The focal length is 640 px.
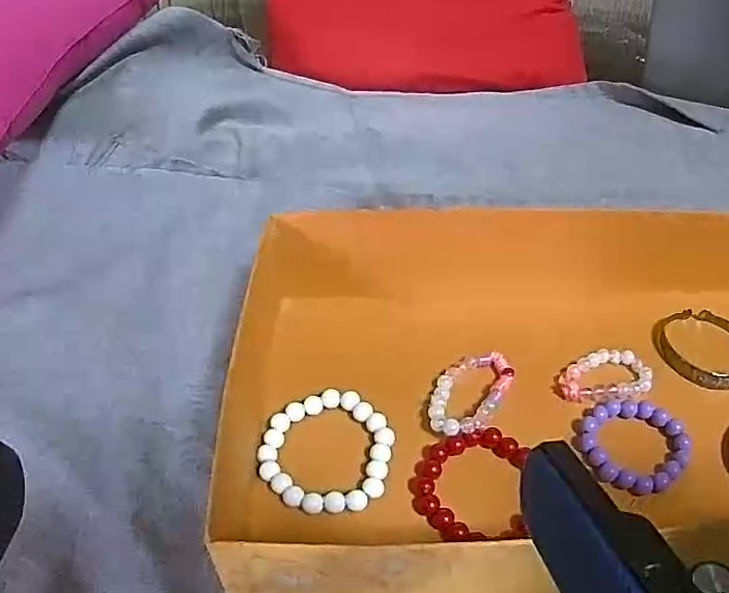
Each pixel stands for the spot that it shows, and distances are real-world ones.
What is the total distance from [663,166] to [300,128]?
330mm

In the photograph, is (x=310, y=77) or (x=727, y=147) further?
(x=310, y=77)

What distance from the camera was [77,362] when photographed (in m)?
0.341

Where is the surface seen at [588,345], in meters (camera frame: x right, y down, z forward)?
(0.127, 0.028, 0.343)

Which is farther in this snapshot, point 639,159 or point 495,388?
point 639,159

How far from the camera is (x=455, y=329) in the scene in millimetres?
358

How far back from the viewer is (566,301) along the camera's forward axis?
1.229 ft

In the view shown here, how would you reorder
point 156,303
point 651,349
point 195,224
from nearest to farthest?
point 651,349 < point 156,303 < point 195,224

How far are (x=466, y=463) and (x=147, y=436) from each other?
0.515ft

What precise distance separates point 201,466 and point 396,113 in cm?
40.4

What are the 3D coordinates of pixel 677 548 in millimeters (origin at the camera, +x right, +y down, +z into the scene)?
(118, 92, 202)

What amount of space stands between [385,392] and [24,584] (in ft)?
0.651

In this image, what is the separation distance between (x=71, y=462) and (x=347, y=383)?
0.148 meters

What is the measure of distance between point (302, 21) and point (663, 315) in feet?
1.800

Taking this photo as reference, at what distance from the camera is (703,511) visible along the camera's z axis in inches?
10.09

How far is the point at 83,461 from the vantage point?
289 mm

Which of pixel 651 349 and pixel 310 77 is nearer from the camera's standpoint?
pixel 651 349

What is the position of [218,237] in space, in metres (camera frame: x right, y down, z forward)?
(-0.102, -0.041, 0.435)

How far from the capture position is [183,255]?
0.420m

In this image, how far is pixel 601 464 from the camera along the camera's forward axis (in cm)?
27.4

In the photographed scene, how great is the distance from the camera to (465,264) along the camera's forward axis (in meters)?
0.364

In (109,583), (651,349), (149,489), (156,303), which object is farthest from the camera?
(156,303)

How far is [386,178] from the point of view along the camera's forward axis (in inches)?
19.59
